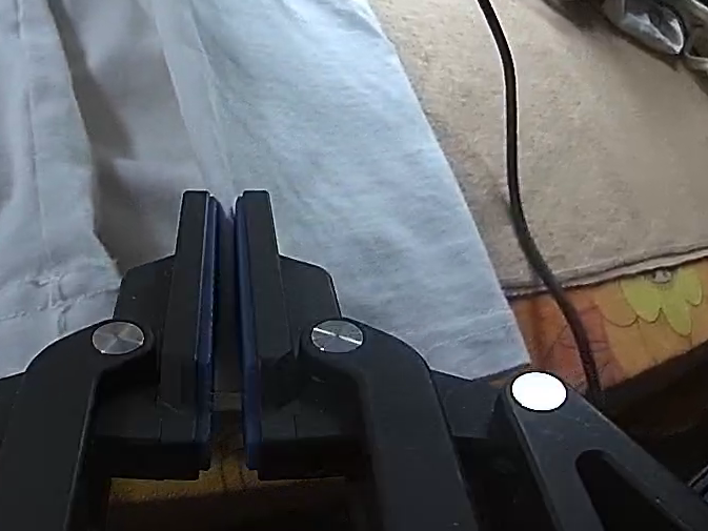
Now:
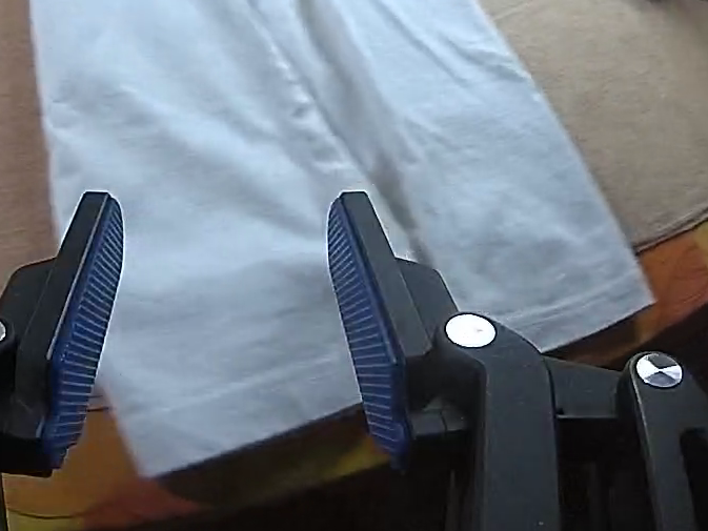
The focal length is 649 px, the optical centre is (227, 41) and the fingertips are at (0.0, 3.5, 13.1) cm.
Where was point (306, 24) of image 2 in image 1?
out of view
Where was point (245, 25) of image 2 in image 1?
out of view
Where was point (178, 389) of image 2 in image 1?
out of view
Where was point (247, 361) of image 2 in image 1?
out of view
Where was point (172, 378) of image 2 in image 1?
out of view
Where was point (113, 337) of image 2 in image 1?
out of view
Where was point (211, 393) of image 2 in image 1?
out of view
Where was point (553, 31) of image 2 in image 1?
[438, 11]
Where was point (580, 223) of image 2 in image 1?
[430, 226]
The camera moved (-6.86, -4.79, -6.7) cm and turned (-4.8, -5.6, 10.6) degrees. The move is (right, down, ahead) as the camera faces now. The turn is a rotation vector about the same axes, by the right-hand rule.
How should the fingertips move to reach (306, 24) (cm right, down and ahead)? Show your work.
Match in image 1: out of view, so can't triangulate
Estimated depth ≈ 27.3 cm
Right of the camera = (x - centre x) · depth / focal length = (306 - 227) · 27.3 / 649 = 3.3 cm
Down from the camera = (y - centre y) · depth / focal length = (24 - 41) · 27.3 / 649 = -0.7 cm
Offset = (right, down, depth) - fingertips = (3.3, -0.7, 27.3) - (0.0, 3.5, 13.1) = (3.3, -4.2, 14.2) cm
Between the fingers? no
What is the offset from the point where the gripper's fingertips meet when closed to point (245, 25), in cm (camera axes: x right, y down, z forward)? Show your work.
Match in image 1: out of view, so can't triangulate
Estimated depth ≈ 25.9 cm
Right of the camera = (x - centre x) · depth / focal length = (245 - 227) · 25.9 / 649 = 0.7 cm
Down from the camera = (y - centre y) · depth / focal length = (25 - 41) · 25.9 / 649 = -0.6 cm
Offset = (right, down, depth) - fingertips = (0.7, -0.6, 25.9) - (0.0, 3.5, 13.1) = (0.7, -4.1, 12.8) cm
Between the fingers? no
